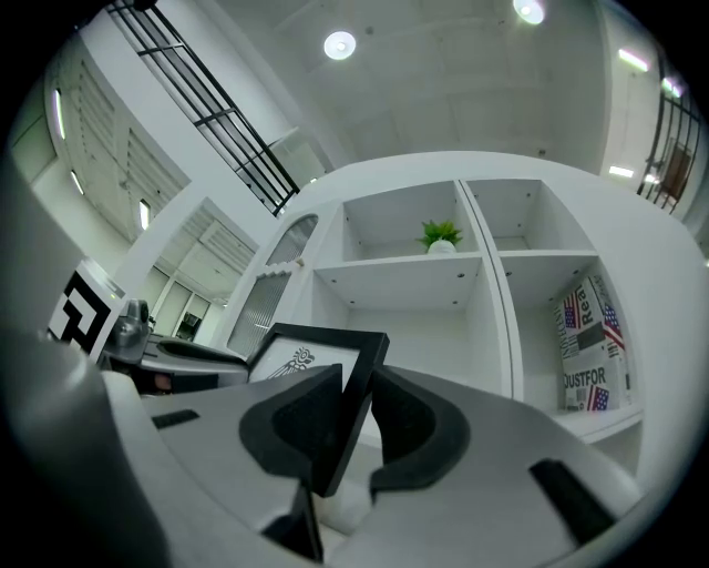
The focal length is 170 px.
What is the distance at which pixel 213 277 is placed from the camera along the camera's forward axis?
3.45 metres

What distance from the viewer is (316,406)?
3.11 inches

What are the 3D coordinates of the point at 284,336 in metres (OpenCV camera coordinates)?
(-0.074, 0.053, 0.156)

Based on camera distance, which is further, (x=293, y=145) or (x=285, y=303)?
(x=293, y=145)

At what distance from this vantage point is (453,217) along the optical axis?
52.4cm

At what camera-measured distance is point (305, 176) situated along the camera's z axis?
346.5 centimetres

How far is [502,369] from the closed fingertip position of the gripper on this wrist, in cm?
22.4

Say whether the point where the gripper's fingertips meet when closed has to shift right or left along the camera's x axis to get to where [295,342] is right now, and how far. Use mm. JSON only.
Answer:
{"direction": "left", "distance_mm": 52}

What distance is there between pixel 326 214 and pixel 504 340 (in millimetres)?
591

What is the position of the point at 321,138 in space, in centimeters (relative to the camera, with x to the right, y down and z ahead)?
(-75.3, -307.0, 283.1)

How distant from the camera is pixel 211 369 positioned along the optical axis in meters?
0.10

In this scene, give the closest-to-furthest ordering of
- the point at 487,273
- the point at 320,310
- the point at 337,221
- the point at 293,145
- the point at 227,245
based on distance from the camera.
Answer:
the point at 487,273 → the point at 320,310 → the point at 337,221 → the point at 227,245 → the point at 293,145

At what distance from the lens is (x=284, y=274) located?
0.46m

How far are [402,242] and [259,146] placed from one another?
293.5 centimetres

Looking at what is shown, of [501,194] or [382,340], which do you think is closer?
[382,340]

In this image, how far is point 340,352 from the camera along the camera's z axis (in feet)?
0.42

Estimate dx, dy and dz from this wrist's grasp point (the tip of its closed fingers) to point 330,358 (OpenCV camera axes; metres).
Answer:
(-0.015, 0.008, 0.021)

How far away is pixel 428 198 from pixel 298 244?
46.2 centimetres

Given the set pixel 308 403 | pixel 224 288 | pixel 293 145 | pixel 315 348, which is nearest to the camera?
pixel 308 403

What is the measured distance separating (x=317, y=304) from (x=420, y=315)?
12.35 inches

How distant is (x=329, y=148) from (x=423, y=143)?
1975mm

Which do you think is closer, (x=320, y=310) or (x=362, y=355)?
(x=362, y=355)

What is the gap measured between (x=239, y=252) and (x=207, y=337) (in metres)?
4.62

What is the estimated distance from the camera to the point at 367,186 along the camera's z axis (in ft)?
3.90

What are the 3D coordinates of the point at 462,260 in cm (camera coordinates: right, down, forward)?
(20.3, -4.6, 29.1)

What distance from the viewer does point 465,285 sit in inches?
13.81

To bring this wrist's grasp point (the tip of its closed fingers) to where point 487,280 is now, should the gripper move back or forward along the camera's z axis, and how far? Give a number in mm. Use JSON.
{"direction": "forward", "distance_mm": 141}
